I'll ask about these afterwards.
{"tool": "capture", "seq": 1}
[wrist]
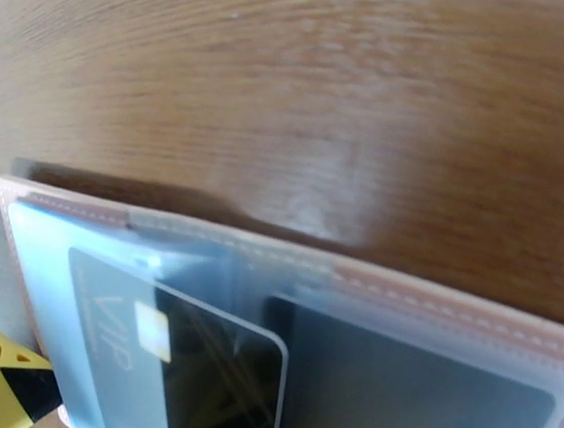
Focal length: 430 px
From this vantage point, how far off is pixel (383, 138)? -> 2.3 inches
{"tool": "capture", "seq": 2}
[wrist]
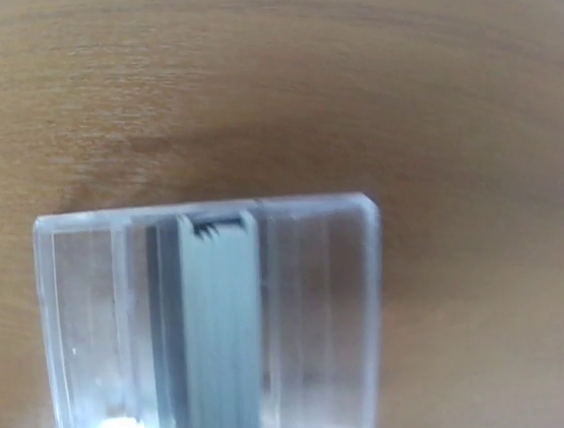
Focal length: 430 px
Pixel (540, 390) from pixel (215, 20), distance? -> 9.5 inches
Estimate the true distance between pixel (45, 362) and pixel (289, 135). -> 5.6 inches
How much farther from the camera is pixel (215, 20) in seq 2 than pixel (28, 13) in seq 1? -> 3.2 inches
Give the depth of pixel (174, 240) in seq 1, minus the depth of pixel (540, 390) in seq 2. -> -4.1 inches
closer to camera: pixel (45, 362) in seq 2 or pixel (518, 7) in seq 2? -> pixel (45, 362) in seq 2
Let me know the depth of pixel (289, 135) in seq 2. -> 6.7 inches
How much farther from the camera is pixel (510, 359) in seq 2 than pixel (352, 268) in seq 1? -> 4.4 inches
